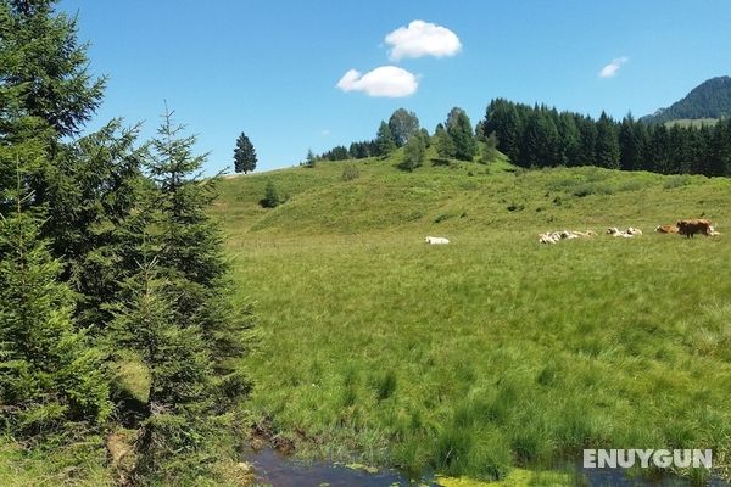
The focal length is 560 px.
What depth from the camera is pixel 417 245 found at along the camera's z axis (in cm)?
4259

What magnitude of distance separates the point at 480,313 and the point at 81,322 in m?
13.0

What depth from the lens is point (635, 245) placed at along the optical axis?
30516 millimetres

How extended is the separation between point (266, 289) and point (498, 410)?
16234mm

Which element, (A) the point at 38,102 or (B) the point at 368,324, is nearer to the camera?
(A) the point at 38,102

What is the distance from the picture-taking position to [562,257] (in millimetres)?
28391

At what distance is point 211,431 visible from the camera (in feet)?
35.9

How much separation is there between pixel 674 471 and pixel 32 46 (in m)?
14.9

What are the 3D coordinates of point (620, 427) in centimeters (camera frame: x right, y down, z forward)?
(535, 387, 1169)

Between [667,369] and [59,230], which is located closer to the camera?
[59,230]

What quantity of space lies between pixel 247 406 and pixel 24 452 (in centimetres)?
623

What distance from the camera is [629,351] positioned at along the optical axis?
1569 cm

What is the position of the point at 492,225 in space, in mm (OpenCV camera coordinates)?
(12988, -1802, 56906)

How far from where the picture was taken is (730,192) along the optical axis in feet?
168

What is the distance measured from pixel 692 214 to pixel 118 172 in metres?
47.4

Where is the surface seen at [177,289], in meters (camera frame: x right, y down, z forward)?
(-3.94, 0.96, 11.66)

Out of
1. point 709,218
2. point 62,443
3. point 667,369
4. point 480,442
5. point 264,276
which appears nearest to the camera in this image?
point 62,443

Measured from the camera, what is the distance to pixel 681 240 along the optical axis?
30688 millimetres

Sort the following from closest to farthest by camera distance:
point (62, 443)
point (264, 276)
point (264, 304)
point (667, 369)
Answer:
point (62, 443)
point (667, 369)
point (264, 304)
point (264, 276)

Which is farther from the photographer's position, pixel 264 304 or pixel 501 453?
pixel 264 304

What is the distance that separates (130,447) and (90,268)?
3.93 meters

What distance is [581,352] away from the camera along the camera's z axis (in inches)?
621

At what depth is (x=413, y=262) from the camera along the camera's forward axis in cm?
3162
